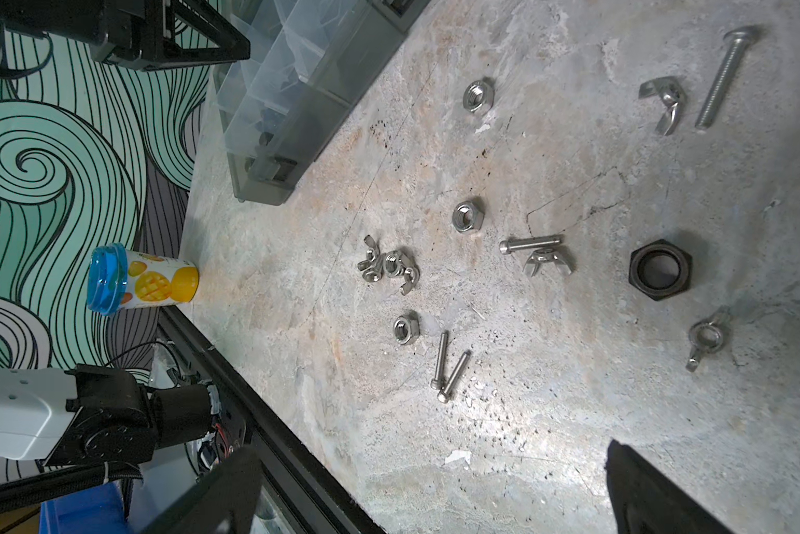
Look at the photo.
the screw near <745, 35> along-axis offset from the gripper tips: 11.7 cm
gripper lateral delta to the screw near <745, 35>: 13.9 cm to the right
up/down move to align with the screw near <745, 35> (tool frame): 10.5 cm up
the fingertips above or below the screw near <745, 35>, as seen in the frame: below
